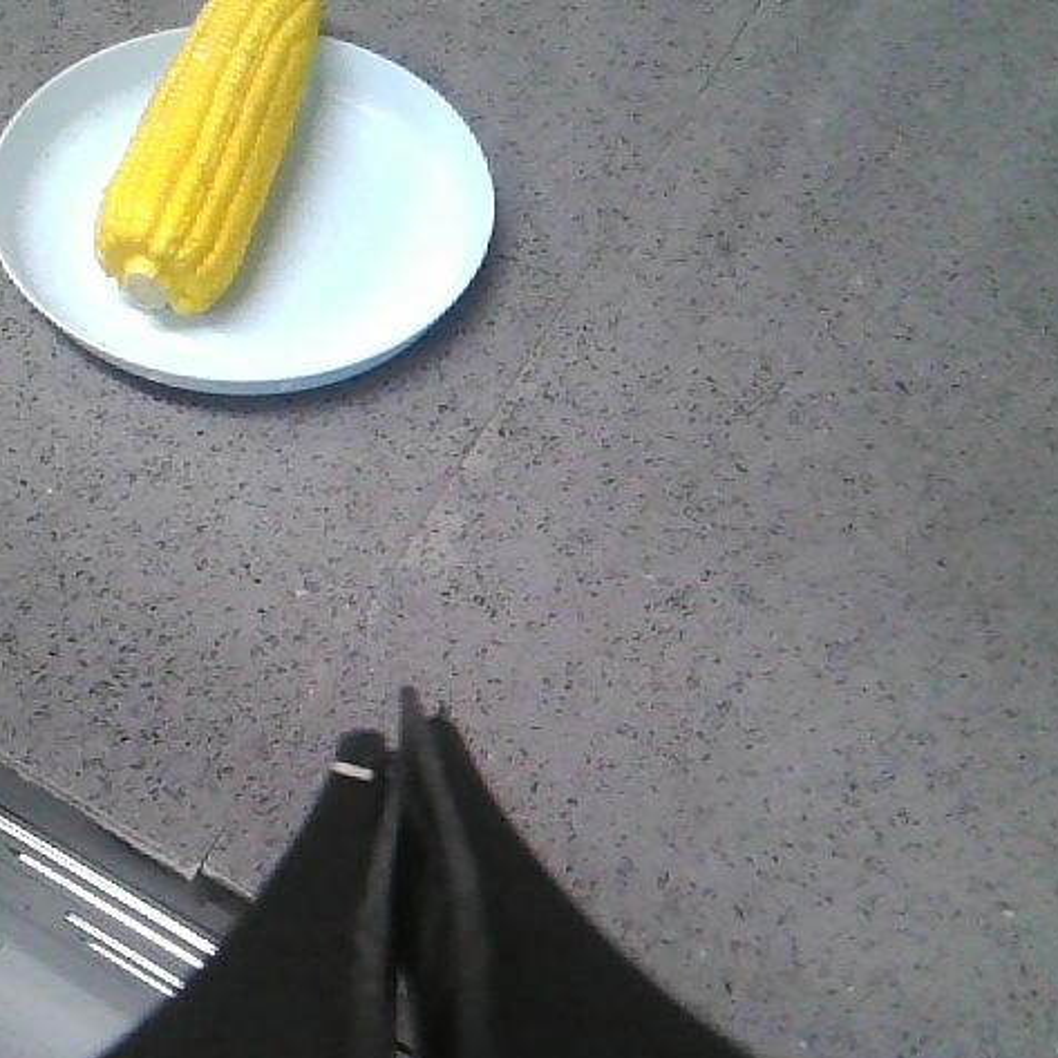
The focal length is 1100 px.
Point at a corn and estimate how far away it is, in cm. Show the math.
Location: (184, 200)
Endpoints: (142, 118), (276, 170)
Span in pixels = √((276 − 142)² + (170 − 118)²) = 144 px
True span ≈ 5.0 cm
Depth = focal length × true span ÷ span in pixels = 1100 × 5.0 ÷ 144 = 38.2 cm
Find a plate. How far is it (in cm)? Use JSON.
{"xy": [374, 233], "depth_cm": 42.4}
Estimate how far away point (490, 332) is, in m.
0.41
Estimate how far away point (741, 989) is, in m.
0.29
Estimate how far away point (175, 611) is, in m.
0.34
